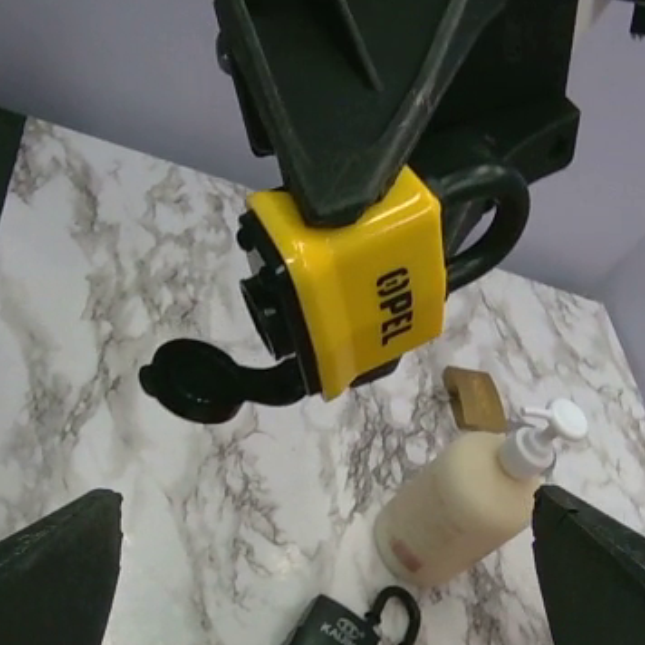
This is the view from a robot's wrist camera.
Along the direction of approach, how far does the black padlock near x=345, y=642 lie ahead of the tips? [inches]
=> 4.0
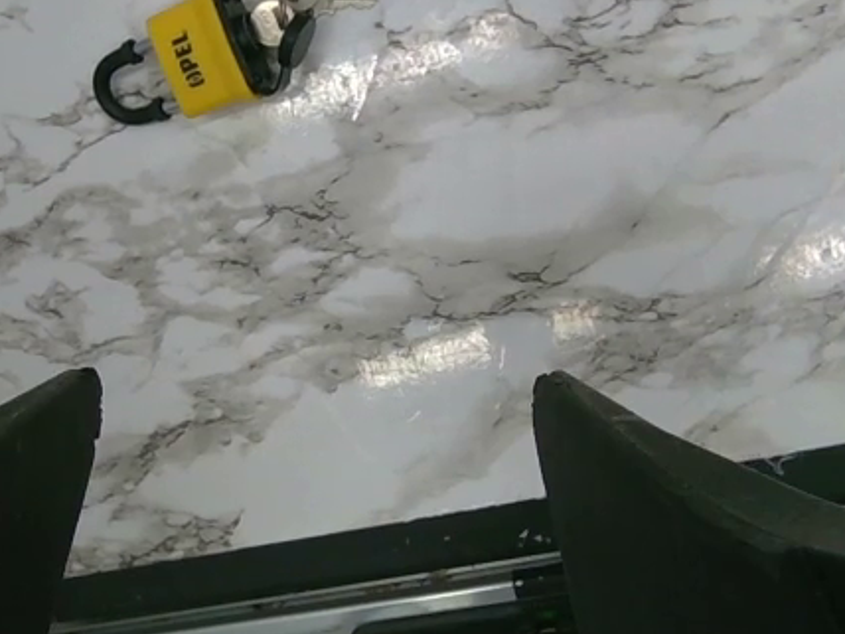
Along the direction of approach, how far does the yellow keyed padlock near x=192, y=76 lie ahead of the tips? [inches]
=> 7.4
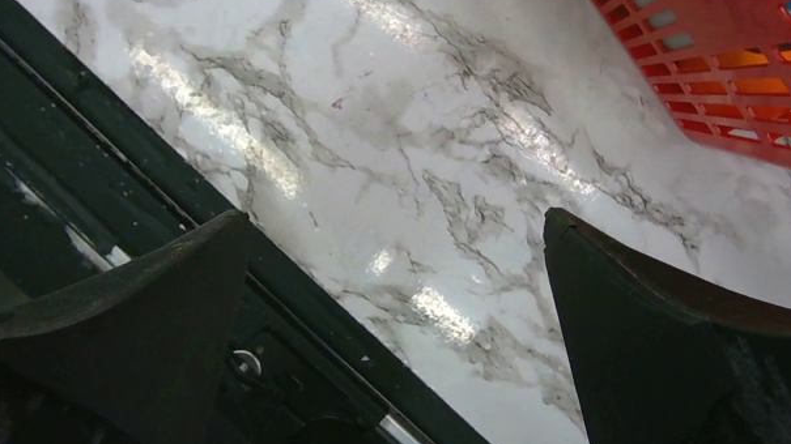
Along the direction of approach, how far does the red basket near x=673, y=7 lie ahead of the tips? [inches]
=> 5.2
